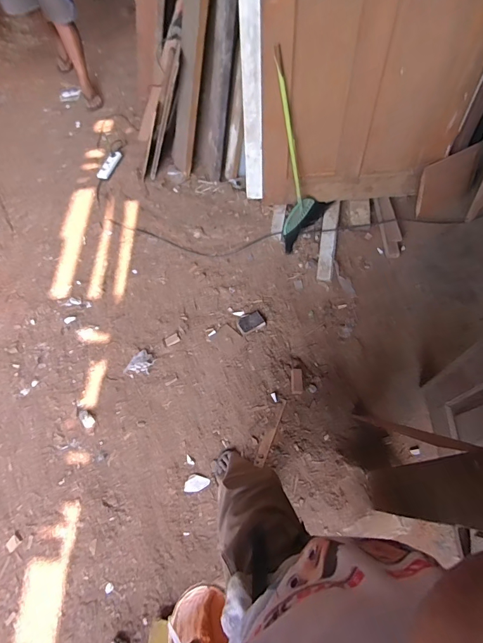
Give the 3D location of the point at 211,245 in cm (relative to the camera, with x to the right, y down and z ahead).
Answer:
(-14.7, -37.0, 175.4)

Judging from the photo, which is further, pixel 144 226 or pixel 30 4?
pixel 30 4

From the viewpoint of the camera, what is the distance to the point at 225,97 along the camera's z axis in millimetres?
1589

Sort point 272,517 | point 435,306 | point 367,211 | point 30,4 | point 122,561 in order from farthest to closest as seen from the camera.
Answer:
point 30,4, point 367,211, point 435,306, point 122,561, point 272,517

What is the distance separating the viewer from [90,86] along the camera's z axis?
2.311 meters

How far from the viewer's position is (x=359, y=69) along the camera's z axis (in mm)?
1385

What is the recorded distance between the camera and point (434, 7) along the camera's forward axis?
4.040 feet

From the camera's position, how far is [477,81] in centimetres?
140.8

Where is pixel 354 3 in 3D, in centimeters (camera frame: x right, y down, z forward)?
(38.5, -108.9, 122.7)

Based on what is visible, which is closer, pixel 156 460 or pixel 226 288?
pixel 156 460

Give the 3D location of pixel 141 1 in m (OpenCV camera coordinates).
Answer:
(-0.485, -1.548, 1.734)

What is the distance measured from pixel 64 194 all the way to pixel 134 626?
200.4 centimetres

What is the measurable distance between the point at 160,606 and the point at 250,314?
106.5 cm

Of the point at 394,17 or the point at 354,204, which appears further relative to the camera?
the point at 354,204

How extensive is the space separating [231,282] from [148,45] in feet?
4.442

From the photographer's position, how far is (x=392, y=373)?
4.861 feet

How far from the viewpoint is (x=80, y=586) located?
3.937 feet

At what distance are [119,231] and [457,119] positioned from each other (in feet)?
5.318

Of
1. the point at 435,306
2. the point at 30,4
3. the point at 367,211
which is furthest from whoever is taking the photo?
the point at 30,4

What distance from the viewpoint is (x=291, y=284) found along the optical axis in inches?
64.96

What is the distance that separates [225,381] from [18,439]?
851 millimetres

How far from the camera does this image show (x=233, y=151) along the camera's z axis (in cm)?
179.7

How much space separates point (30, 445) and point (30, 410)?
5.62 inches
